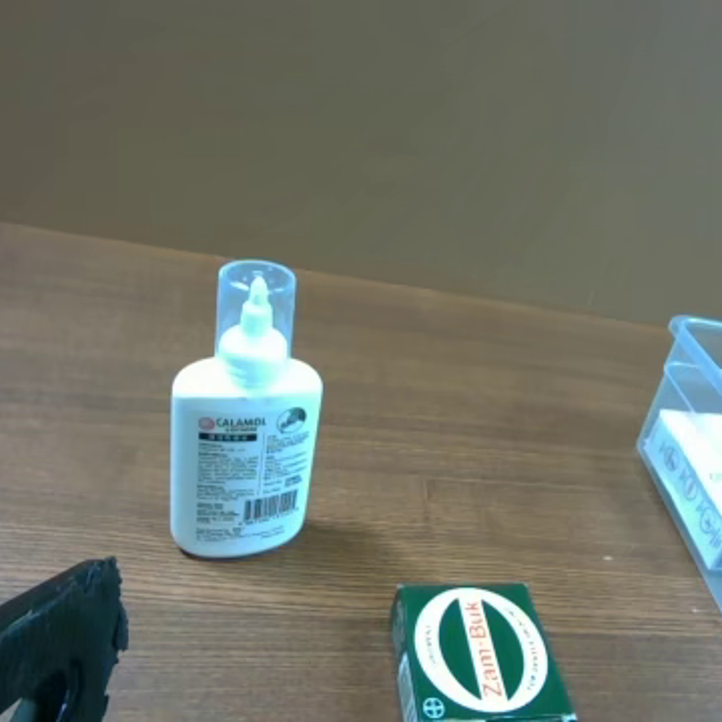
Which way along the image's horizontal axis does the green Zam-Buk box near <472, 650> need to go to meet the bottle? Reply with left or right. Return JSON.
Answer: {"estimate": "left"}
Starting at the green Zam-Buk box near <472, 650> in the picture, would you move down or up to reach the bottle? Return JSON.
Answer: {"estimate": "up"}
